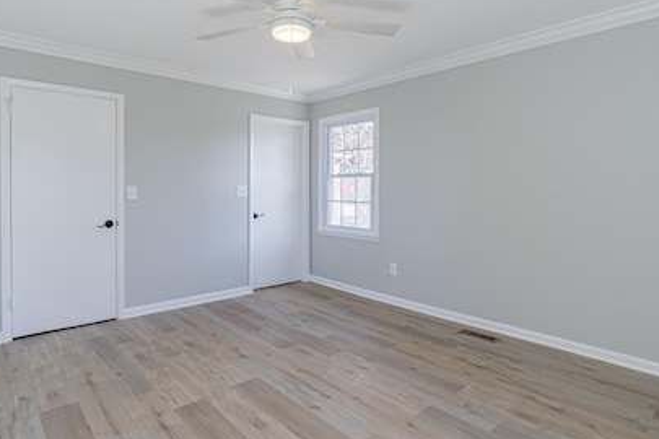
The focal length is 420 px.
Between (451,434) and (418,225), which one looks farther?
(418,225)

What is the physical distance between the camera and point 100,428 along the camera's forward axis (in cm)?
234

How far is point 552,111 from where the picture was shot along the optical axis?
324 centimetres

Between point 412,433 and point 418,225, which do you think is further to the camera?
point 418,225

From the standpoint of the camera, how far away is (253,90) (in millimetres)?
4937

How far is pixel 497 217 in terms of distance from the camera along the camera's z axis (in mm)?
3630

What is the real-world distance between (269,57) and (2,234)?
272cm

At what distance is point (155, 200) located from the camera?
4.32 metres

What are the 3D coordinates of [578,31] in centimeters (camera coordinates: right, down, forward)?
(188, -142, 303)

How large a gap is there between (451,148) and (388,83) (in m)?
1.11

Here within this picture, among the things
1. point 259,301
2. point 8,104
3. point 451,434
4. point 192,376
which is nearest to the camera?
point 451,434

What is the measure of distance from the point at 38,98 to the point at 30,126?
0.82ft

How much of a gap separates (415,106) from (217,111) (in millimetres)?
2196

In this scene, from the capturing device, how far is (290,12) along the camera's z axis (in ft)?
7.73

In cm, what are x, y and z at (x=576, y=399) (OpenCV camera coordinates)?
(150, 108, 257)

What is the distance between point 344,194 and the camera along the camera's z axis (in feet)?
17.1

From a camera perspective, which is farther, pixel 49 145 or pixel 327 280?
pixel 327 280

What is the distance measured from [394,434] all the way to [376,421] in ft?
0.48

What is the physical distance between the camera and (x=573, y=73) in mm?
3105

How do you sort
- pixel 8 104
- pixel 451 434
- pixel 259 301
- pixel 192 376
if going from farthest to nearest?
pixel 259 301 > pixel 8 104 > pixel 192 376 > pixel 451 434

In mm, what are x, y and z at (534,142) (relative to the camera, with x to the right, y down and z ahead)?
(1683, -643, 3356)

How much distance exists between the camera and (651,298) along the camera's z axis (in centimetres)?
285

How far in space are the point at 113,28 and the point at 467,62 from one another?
3.01 m
